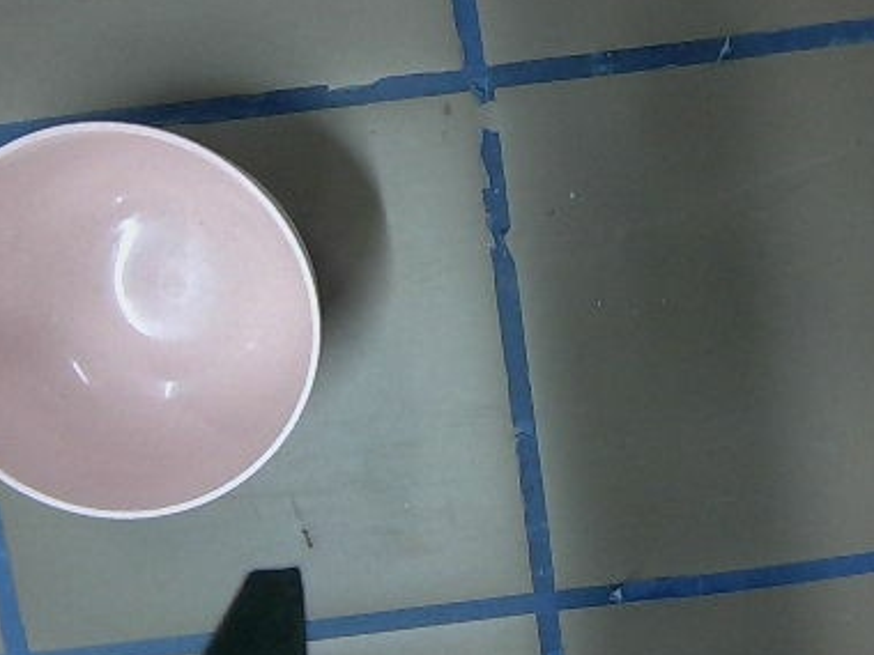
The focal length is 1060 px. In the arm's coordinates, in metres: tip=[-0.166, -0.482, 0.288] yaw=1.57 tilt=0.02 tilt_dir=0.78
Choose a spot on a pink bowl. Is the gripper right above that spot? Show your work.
Pink bowl: at (116, 304)
Spot straight below the gripper: (558, 259)
Offset right in the image ≈ -0.186 m
Offset up in the image ≈ -0.015 m
Image right, in the arm's axes = (cos(yaw), sin(yaw)) = (cos(1.57), sin(1.57)) = (0.001, 1.000)
Image up, in the arm's axes = (-sin(yaw), cos(yaw)) = (-1.000, 0.001)
Move = offset right × image right + offset up × image up = -0.186 × (0.001, 1.000) + (-0.015) × (-1.000, 0.001) = (0.015, -0.186) m
New position = tip + move = (-0.166, -0.482) + (0.015, -0.186) = (-0.151, -0.668) m
Length of the move = √(0.015² + (-0.186)²) = 0.187 m
Lined up (within 0.02 m)? 0.187 ≥ 0.02, so no
